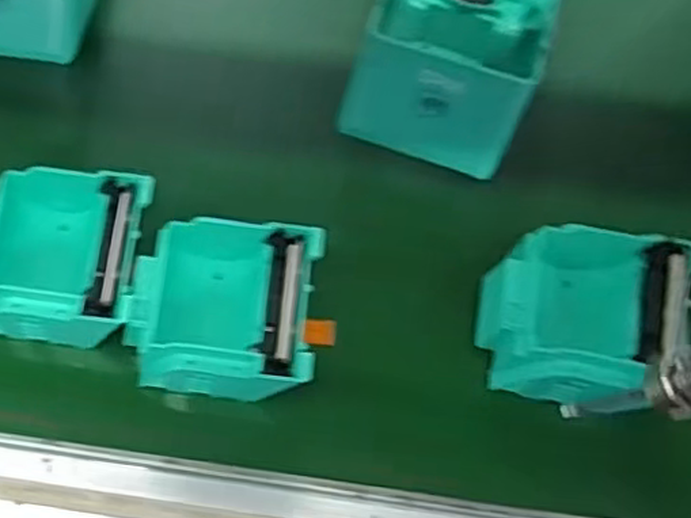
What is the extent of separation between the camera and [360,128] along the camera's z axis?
391 mm

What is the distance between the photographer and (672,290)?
368mm

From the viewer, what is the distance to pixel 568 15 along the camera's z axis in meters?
0.51

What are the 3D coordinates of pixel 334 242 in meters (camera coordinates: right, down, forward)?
(-0.008, -0.007, 0.406)

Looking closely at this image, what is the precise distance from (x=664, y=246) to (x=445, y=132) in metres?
0.11

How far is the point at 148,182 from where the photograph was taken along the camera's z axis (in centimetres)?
34.1

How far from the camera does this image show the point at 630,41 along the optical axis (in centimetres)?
49.4

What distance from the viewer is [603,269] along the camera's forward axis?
0.39 metres

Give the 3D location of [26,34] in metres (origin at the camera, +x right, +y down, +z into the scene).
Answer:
(-0.161, -0.113, 0.378)

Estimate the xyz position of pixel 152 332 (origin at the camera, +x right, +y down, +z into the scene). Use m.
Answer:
(-0.083, 0.032, 0.316)

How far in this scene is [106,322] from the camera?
31.1cm

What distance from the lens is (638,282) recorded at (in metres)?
0.38

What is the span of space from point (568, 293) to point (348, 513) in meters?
0.15

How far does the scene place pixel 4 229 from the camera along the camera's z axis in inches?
12.96
